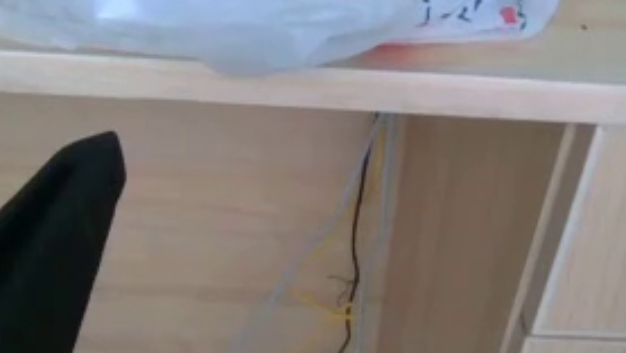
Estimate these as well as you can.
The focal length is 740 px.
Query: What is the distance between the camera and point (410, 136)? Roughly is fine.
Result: 0.78 meters.
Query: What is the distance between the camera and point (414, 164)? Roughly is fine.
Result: 0.74 meters.
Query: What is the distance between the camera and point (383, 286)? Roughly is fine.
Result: 0.97 meters.
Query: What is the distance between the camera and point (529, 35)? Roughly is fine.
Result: 0.32 meters.
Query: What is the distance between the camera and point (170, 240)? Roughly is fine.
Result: 0.97 meters.
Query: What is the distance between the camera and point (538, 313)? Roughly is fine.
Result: 0.39 meters.
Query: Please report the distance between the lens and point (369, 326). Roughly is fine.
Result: 1.03 meters.
